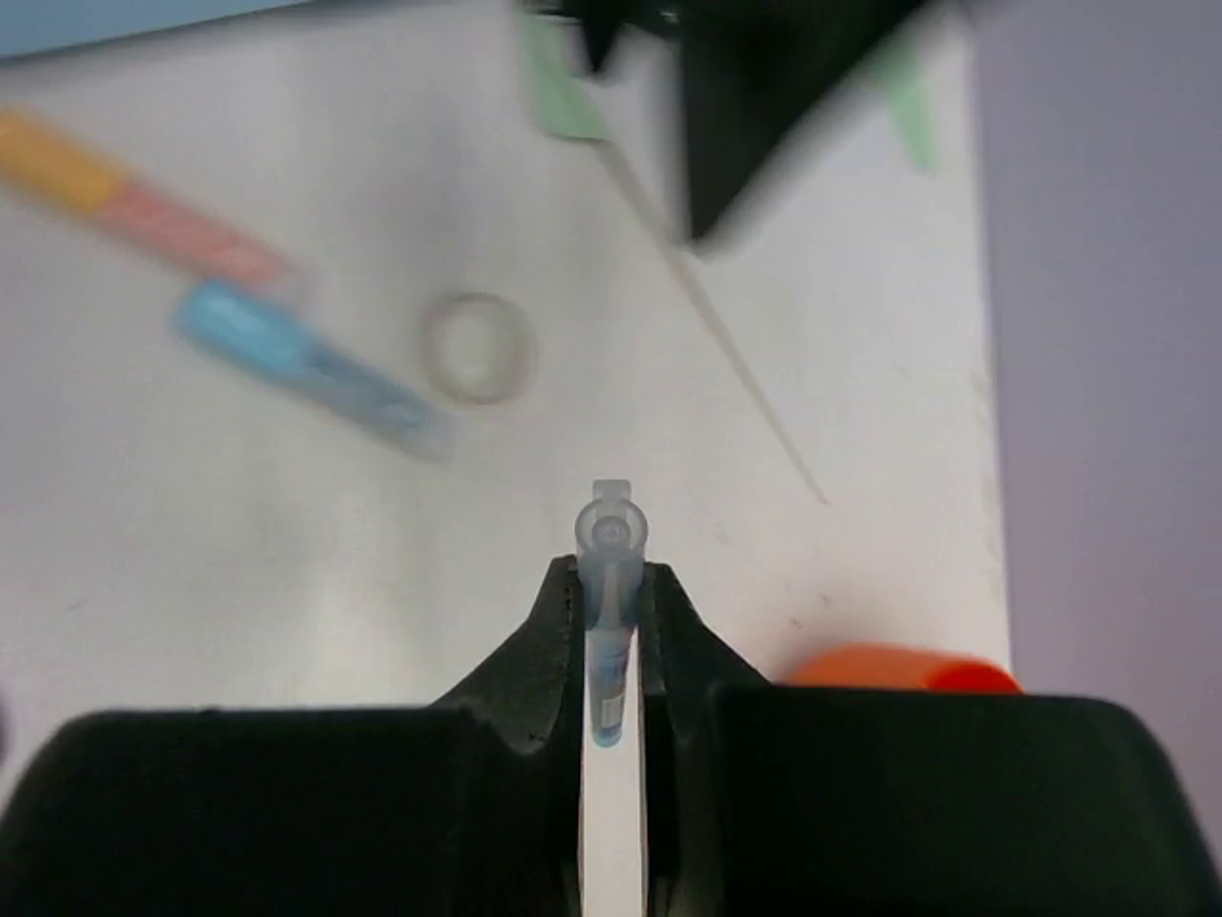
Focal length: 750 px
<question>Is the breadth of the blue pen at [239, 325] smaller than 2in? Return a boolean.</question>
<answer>true</answer>
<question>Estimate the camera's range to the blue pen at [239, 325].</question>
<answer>around 28.8cm</answer>
